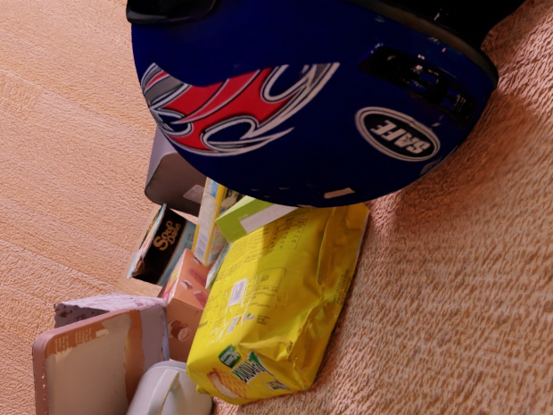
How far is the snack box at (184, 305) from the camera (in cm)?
101.2
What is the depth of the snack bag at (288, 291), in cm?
72.0
